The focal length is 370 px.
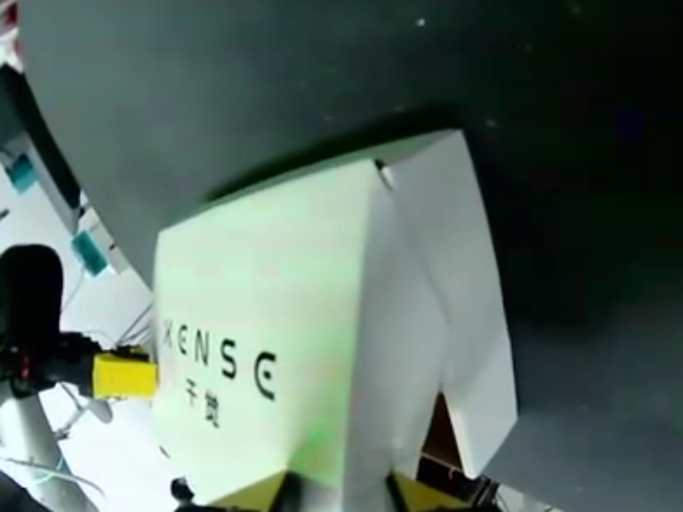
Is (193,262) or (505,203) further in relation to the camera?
(193,262)

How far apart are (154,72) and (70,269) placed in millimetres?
2971

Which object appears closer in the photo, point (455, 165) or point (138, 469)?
point (455, 165)

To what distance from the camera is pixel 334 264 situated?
9.1 cm

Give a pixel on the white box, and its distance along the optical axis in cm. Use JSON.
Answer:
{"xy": [325, 341], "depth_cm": 9.1}

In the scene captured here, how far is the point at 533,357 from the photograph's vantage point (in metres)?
0.132

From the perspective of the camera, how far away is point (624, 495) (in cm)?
12.2

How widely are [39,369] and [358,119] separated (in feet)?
0.833

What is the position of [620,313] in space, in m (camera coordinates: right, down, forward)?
(0.092, 0.013, 0.094)

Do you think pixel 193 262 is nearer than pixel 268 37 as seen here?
No

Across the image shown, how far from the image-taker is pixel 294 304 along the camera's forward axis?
0.102m

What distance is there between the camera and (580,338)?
11.1 centimetres

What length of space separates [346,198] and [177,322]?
13.2 cm

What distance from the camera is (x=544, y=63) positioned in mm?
75

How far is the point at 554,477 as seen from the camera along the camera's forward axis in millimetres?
161

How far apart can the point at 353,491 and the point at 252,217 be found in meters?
0.093

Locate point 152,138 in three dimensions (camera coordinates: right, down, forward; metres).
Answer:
(-0.144, -0.099, 0.250)

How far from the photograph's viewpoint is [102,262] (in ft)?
7.583
